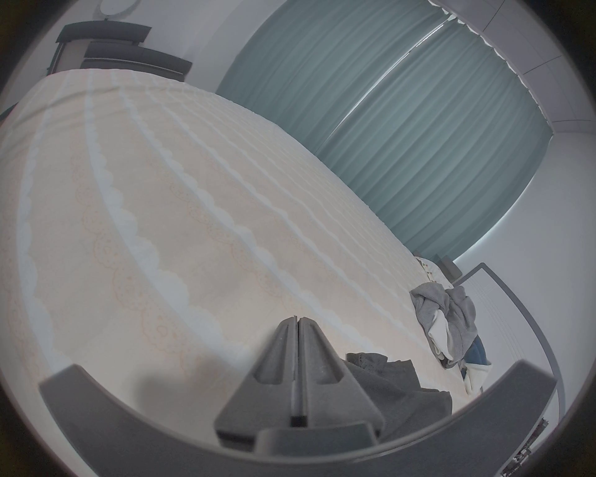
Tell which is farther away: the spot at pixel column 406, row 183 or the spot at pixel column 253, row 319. The spot at pixel column 406, row 183.
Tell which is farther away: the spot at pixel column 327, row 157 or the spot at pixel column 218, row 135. The spot at pixel column 327, row 157.
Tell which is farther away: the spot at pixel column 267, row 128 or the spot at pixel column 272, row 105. The spot at pixel column 272, row 105.
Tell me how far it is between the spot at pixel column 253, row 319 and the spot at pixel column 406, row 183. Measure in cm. 156.2 cm.
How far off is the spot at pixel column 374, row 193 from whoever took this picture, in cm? 133.1 cm.
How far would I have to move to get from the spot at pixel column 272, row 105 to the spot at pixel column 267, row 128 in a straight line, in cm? 107.6 cm.
